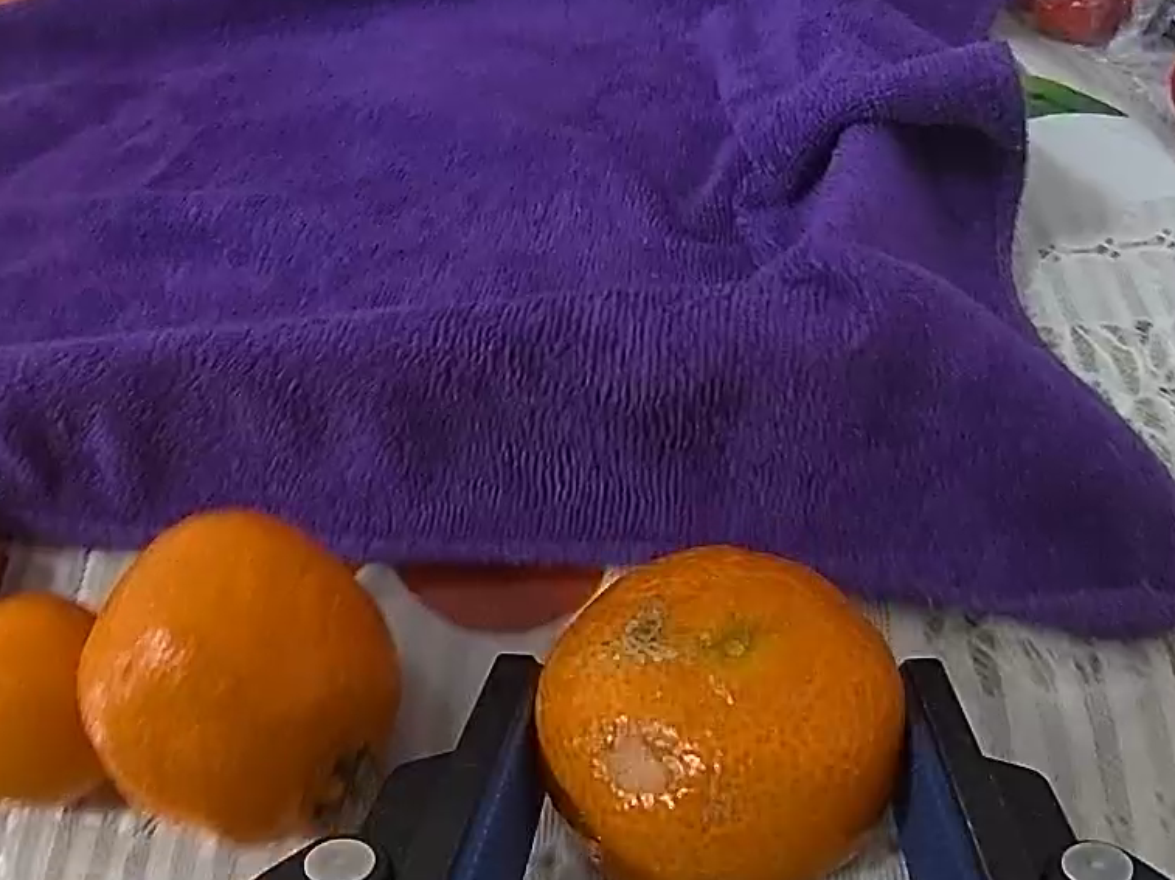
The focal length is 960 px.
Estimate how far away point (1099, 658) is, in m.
0.13
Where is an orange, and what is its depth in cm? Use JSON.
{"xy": [720, 711], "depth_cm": 9.3}
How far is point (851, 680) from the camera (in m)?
0.10
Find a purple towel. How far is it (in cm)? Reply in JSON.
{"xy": [506, 227], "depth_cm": 19.4}
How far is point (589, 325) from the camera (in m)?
0.13
